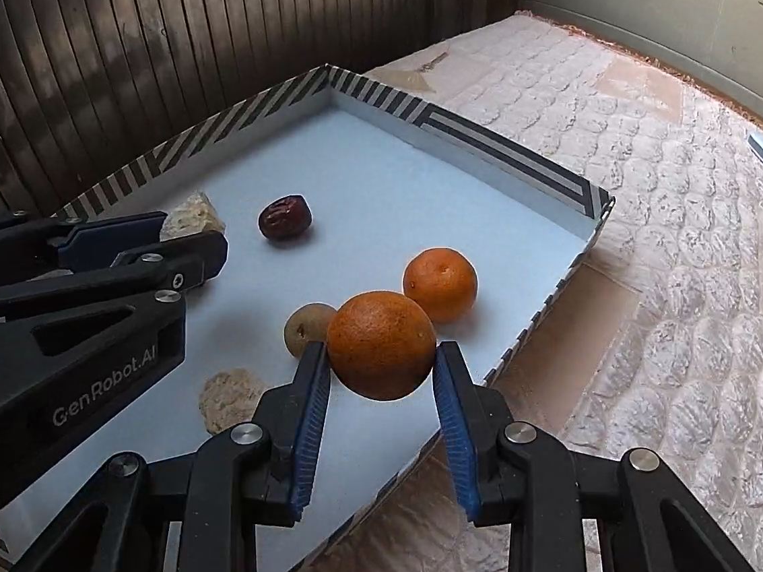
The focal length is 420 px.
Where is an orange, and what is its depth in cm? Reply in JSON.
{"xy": [379, 337], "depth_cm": 10.9}
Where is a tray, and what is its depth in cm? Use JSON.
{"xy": [394, 176], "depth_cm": 24.9}
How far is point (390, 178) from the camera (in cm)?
24.8
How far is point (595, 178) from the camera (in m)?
0.252
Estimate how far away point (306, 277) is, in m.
0.200
